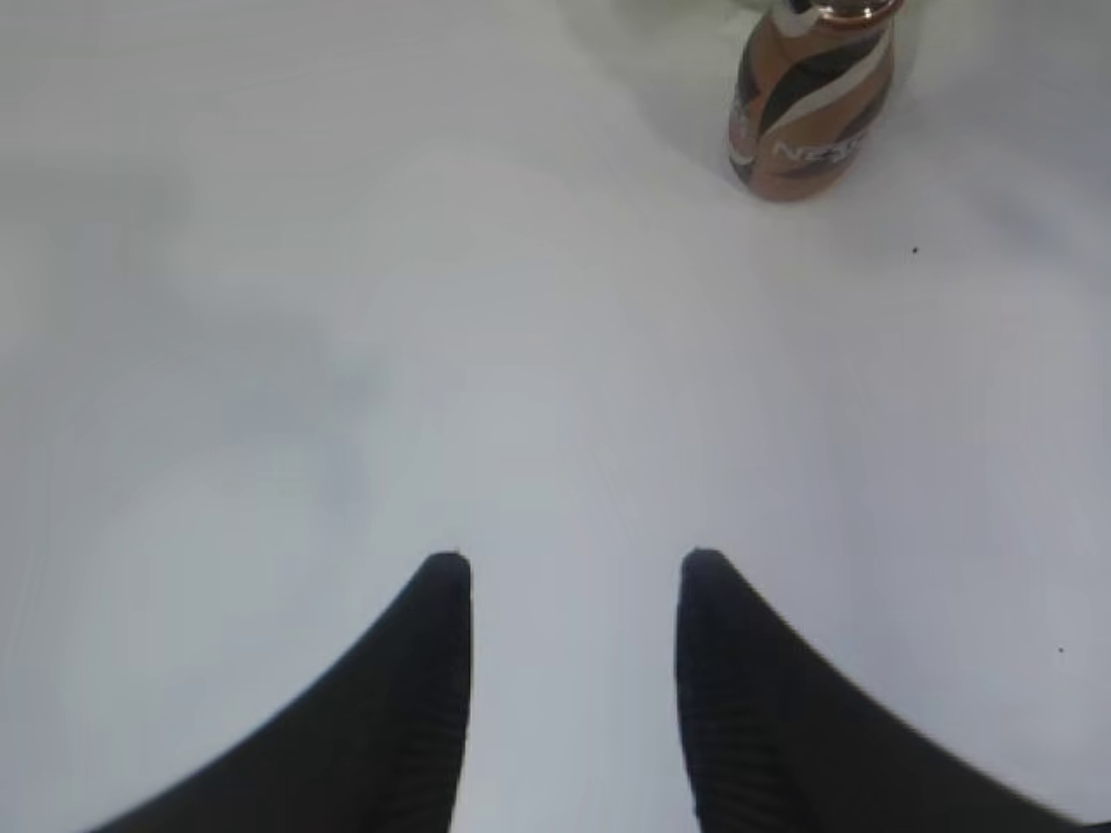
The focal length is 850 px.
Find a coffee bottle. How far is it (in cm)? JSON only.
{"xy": [816, 73], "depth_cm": 29.1}
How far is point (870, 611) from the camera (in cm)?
36.9
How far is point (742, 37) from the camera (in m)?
0.409
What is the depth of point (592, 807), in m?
0.373
